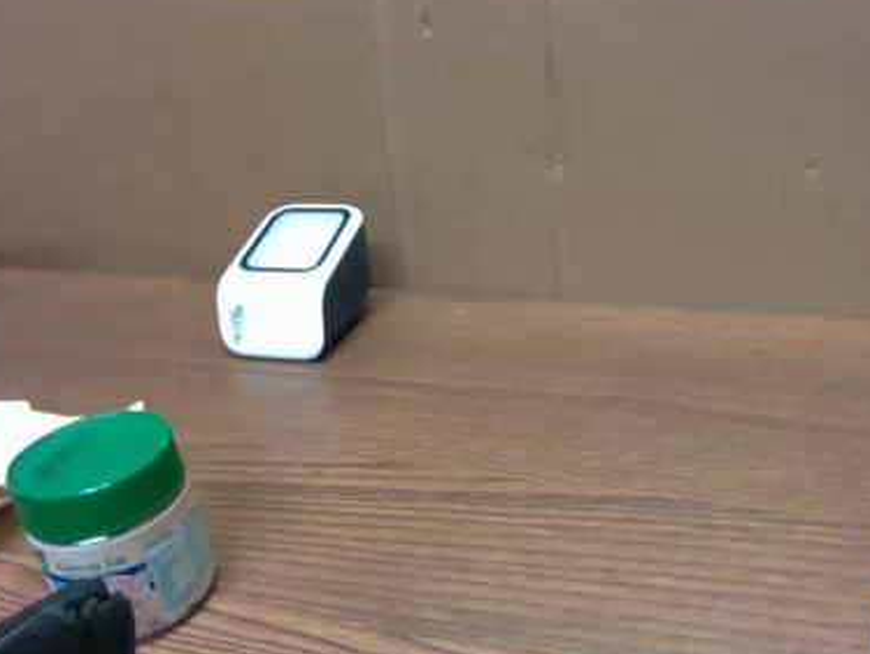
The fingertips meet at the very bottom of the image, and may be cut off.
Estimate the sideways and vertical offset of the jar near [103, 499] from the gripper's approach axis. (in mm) 167 mm left, 109 mm down
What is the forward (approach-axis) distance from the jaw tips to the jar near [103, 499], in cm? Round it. 17 cm
